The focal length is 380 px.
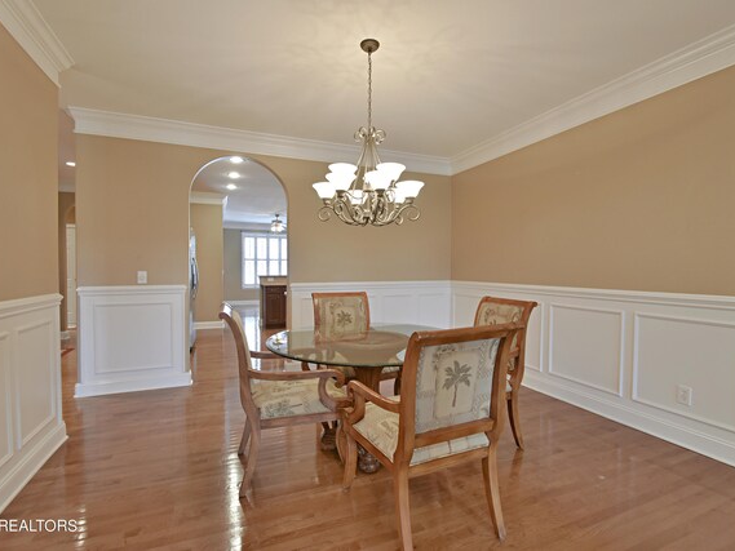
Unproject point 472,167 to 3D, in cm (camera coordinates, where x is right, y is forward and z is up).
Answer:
(126, 456, 130)

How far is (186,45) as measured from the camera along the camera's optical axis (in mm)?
2421

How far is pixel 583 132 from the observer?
319cm

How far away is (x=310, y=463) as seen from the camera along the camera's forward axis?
7.57 feet

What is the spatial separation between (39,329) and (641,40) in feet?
13.3

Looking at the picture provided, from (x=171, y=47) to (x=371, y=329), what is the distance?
7.62 feet

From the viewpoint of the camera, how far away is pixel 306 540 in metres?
1.66

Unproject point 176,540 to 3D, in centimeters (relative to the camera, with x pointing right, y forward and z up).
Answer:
(-82, 166, -114)

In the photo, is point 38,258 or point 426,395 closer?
point 426,395

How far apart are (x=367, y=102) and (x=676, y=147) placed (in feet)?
7.46

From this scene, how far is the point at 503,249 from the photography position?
4.09 meters

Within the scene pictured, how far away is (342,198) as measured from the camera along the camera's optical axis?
94.2 inches

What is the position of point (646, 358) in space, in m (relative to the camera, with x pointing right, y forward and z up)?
(2.02, 2.72, -0.60)

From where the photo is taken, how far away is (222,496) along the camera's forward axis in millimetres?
1980

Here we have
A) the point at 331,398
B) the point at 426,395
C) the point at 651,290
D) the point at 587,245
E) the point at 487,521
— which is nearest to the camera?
the point at 426,395

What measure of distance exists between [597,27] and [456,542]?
9.25 feet

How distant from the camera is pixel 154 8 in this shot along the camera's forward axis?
2081 millimetres

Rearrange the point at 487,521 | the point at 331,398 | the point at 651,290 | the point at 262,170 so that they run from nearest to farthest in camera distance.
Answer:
the point at 487,521 < the point at 331,398 < the point at 651,290 < the point at 262,170

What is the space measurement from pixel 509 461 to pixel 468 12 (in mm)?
2605

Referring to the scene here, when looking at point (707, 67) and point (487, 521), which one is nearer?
point (487, 521)

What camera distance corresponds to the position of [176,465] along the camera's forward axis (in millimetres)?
2302

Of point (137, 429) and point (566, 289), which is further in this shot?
point (566, 289)

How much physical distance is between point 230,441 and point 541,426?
2.24 metres
